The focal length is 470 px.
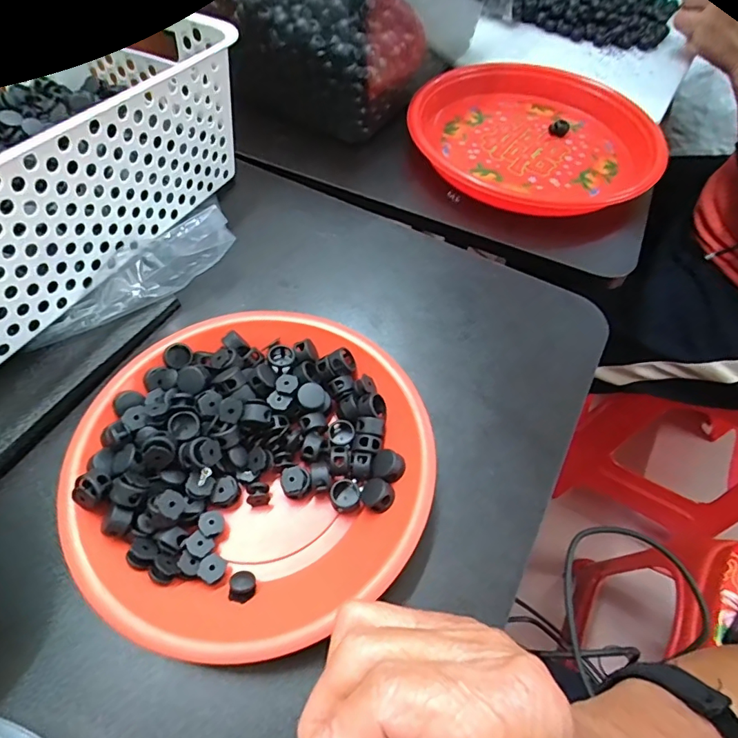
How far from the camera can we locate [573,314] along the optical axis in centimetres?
36.2

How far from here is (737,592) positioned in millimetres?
550

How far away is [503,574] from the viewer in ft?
0.84

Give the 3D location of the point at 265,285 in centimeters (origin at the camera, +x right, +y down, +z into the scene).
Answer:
(-7.9, -6.3, 36.2)

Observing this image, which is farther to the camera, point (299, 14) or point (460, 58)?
point (460, 58)

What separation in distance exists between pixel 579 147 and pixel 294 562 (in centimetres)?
46.0

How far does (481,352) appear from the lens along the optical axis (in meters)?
0.34

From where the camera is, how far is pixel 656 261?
2.168ft

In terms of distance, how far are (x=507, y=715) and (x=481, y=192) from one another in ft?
1.25

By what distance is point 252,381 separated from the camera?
11.12 inches

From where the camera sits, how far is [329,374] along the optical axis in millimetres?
298

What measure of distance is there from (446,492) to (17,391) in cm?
26.9

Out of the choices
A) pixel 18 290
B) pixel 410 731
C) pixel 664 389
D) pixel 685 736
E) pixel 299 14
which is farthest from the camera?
pixel 664 389

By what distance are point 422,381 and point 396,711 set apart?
209 millimetres

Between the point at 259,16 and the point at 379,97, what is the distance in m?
0.12

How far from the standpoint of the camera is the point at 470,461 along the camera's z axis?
0.957ft

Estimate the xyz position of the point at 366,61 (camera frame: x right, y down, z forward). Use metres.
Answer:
(-0.002, -0.261, 0.403)

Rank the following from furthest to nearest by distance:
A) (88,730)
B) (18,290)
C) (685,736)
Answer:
(18,290)
(88,730)
(685,736)

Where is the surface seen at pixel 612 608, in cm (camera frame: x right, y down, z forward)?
(51.0, 50.3, 99.6)

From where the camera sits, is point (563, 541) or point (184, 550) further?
point (563, 541)

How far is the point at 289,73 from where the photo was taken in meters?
0.44

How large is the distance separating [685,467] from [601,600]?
1.465 ft

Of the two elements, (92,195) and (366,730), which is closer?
(366,730)
